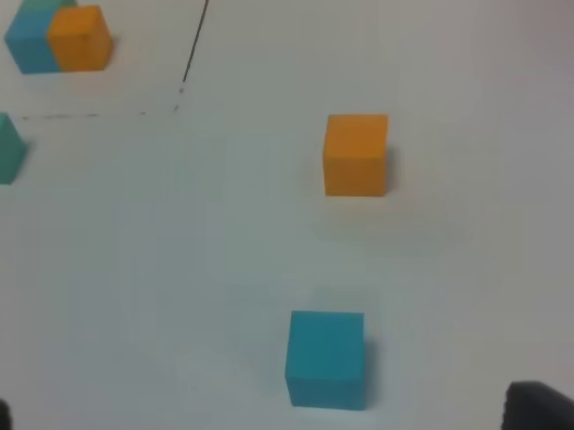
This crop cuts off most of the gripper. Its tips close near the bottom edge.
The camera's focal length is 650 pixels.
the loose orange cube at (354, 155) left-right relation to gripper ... Right
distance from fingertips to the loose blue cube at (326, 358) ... 9 in
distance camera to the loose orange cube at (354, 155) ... 17 in
